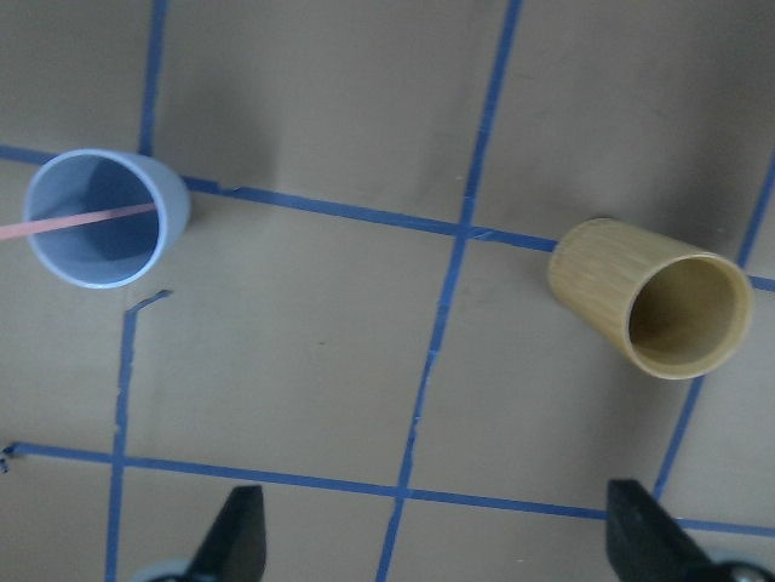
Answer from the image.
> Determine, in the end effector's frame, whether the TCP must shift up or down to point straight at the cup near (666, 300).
Go up.
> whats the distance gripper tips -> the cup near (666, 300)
It measures 12.8 inches.
